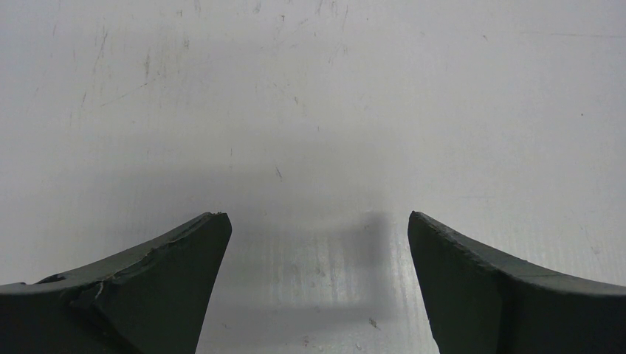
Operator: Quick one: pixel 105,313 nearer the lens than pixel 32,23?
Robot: Yes.
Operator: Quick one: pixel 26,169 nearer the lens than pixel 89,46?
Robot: Yes.
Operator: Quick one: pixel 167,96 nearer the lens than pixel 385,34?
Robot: Yes.
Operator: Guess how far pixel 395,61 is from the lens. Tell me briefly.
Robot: In camera coordinates, pixel 395,61 has a depth of 22.1 cm.
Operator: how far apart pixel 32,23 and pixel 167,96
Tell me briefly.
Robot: Measured in 3D, the distance from pixel 32,23 to pixel 167,96 is 10.5 cm.
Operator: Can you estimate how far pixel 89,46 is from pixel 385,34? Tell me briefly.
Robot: distance from pixel 385,34 to pixel 89,46 is roughly 19.7 cm
